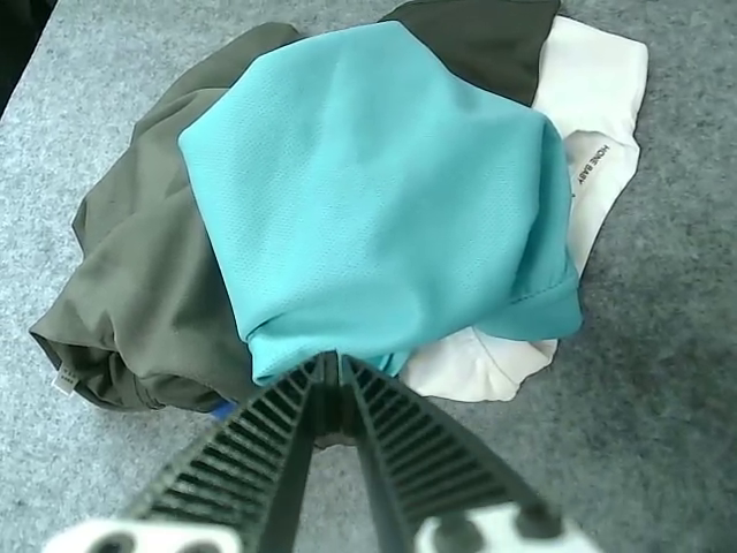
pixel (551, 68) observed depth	0.290 meters
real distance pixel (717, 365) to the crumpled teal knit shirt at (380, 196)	0.181 meters
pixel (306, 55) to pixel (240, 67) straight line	0.147 meters
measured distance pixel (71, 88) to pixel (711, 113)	0.438 meters
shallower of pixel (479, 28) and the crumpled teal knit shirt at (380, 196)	the crumpled teal knit shirt at (380, 196)
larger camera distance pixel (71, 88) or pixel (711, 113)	pixel (71, 88)
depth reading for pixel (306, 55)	0.213 meters
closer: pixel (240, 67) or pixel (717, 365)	pixel (717, 365)
